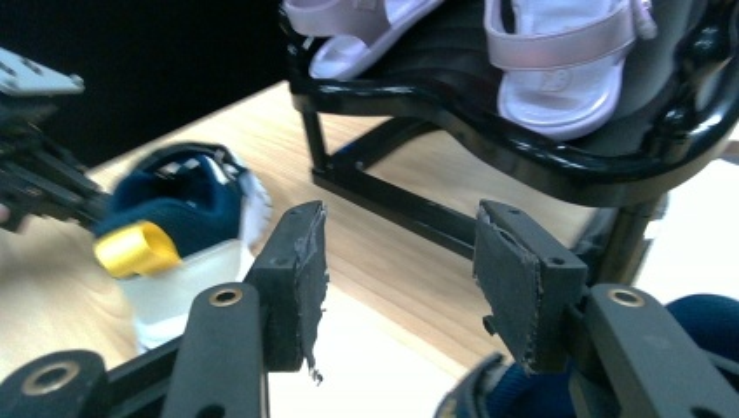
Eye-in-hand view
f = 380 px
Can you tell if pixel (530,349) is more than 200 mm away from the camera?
no

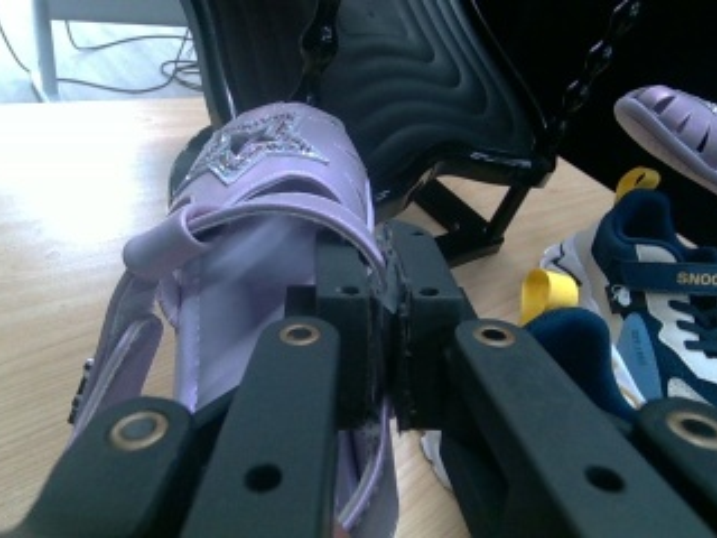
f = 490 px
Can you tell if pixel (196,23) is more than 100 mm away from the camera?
yes

